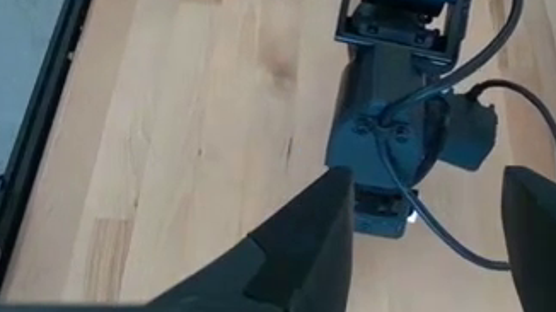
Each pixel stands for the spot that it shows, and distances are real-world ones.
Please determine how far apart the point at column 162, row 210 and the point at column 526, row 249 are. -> 18.9 in
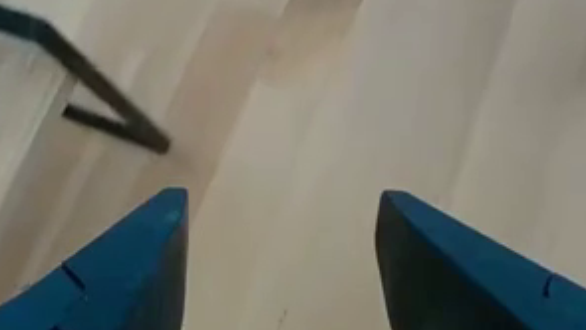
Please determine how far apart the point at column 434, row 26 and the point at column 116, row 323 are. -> 15.3 in
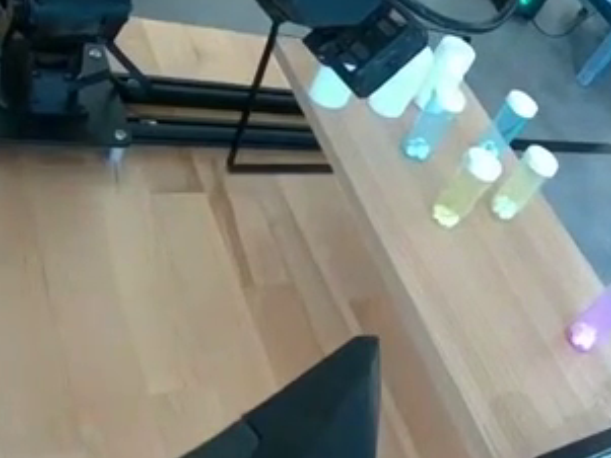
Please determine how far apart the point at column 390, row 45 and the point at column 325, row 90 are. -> 5.9 in
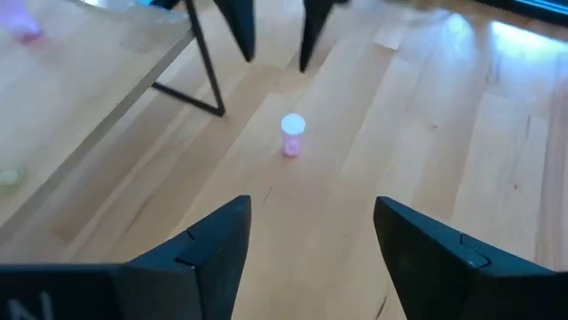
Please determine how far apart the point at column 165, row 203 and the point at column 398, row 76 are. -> 14.9 in
